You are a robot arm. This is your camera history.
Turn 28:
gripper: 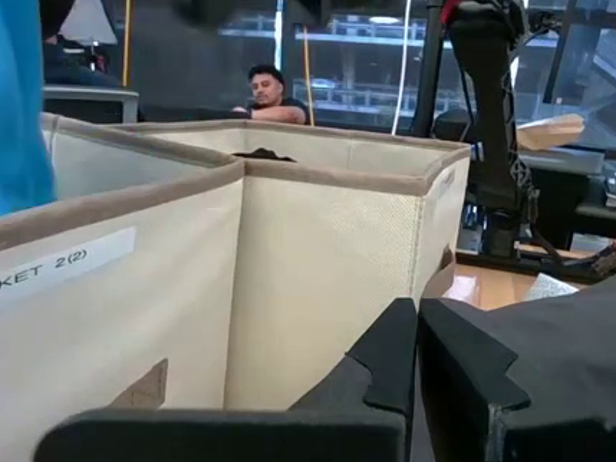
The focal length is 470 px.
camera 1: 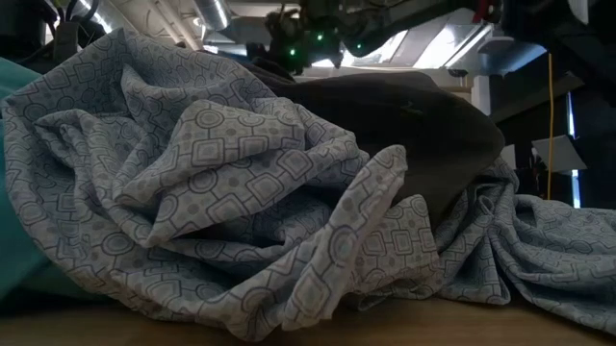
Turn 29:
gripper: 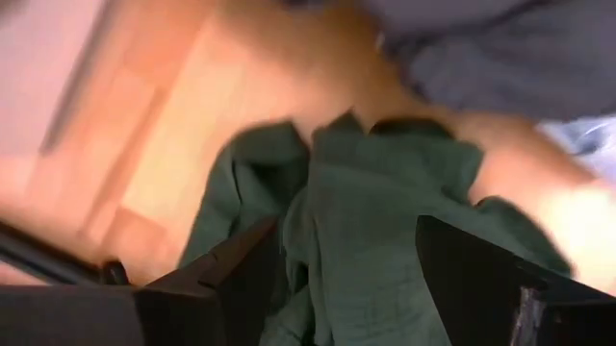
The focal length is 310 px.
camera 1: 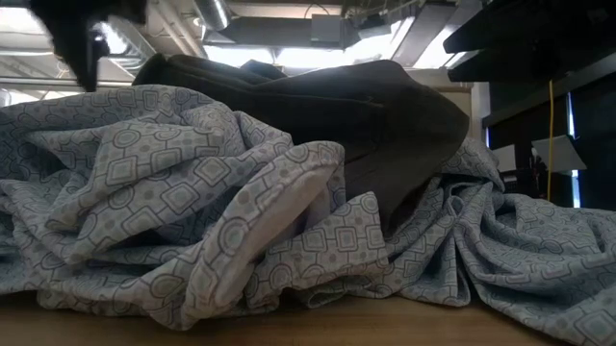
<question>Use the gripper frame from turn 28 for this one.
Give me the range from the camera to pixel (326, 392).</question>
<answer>6.4 cm.</answer>
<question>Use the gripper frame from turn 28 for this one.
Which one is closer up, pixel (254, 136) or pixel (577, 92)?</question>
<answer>Pixel (254, 136).</answer>
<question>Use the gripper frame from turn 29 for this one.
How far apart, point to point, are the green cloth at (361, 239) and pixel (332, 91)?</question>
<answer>13.3 cm.</answer>
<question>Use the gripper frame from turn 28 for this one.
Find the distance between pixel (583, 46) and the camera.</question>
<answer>222.5 cm.</answer>
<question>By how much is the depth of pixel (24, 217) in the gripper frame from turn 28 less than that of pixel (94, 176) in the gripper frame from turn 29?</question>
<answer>12.5 cm.</answer>
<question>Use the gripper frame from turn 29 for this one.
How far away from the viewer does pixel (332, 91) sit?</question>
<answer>26.8 cm.</answer>
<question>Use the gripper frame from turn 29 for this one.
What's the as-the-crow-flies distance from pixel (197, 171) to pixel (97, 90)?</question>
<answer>10.7 cm.</answer>
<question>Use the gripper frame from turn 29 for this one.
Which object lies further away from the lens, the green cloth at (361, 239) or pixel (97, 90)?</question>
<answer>Pixel (97, 90).</answer>
